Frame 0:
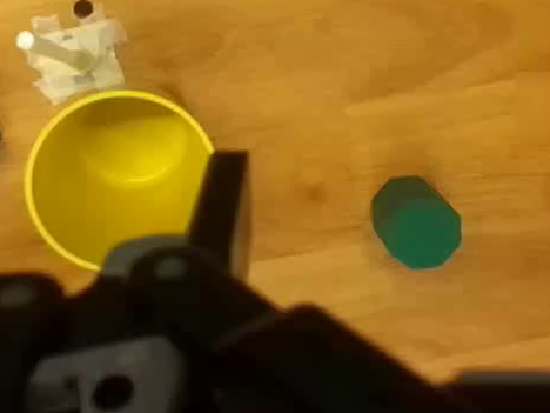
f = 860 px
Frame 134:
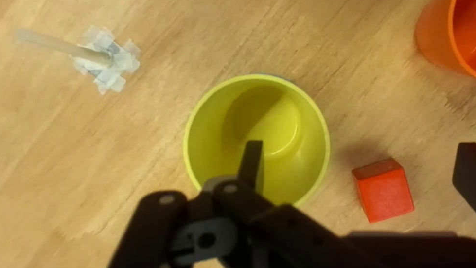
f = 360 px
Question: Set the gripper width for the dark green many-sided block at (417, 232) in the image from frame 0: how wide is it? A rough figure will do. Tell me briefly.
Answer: My estimate is 0.05 m.

